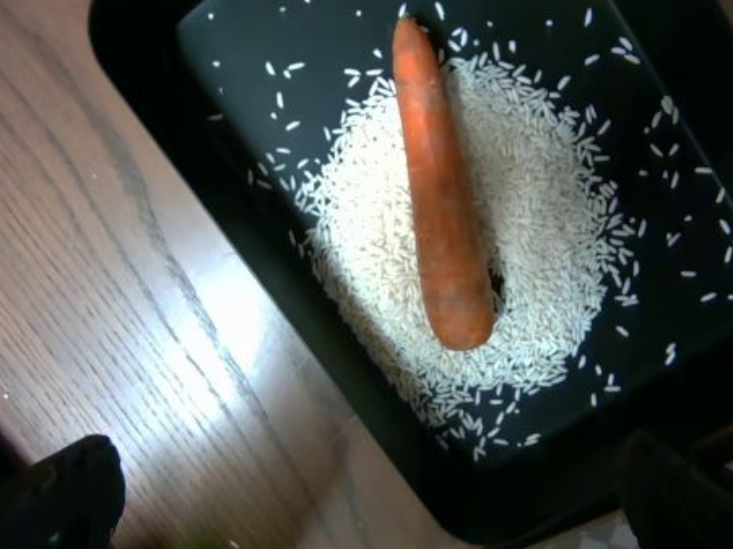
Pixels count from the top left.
At what distance from the camera does the black tray near [719, 194] appear? A rough figure will do. Write numbers in words. twenty-two centimetres
Is the spot at [15, 153] set back farther from the camera than the carrot near [439, 194]? Yes or no? yes
How far is the black tray near [719, 194] to the carrot near [439, 194]? A rough figure will do. Write numbers in words. twelve centimetres
What is the true 3D distance from the spot at [386, 338] to the spot at [459, 54]? A rough figure will do. Write numbers in words. thirteen centimetres
Camera-to-spot at [542, 82] range? A rough figure will do. Write numbers in words. twenty-two centimetres
How far is the spot at [431, 98] from me, looking through this camera? A rough figure will do. Write numbers in words. twenty centimetres
How far from the camera would you say the spot at [260, 26] is? A rough figure will do. Write numbers in words. twenty-two centimetres
